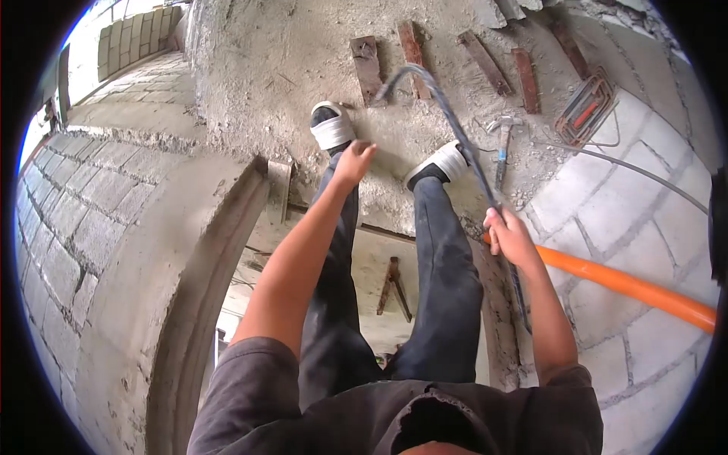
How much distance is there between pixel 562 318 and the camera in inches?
11.34

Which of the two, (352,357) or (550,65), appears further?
(550,65)

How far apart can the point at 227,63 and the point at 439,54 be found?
26.24 inches

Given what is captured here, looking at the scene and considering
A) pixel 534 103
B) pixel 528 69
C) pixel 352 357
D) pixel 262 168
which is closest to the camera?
pixel 352 357

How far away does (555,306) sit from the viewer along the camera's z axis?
292 mm

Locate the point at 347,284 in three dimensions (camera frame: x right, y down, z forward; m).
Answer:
(-0.047, 0.113, 0.457)

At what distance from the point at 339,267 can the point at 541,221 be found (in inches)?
32.86

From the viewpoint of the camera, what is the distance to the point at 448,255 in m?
0.526

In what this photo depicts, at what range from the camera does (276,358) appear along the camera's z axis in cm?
20.5

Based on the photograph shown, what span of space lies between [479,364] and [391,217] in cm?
68.6

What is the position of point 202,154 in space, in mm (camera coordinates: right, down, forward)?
(-656, -286, 692)

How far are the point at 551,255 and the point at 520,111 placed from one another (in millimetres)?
476

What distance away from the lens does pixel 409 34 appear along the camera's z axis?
433mm

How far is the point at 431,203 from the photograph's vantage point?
0.653 m

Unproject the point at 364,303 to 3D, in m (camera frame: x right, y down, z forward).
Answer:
(-0.055, 0.582, 1.730)

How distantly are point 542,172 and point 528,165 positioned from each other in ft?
0.280

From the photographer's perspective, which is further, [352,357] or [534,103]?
[534,103]

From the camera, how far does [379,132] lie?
706 mm

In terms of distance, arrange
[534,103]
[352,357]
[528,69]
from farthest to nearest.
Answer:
[534,103] → [528,69] → [352,357]

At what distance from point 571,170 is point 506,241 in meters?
0.671

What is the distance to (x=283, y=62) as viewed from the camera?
1.764 feet

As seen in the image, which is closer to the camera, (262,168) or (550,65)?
(550,65)

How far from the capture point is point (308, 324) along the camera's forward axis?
14.94 inches
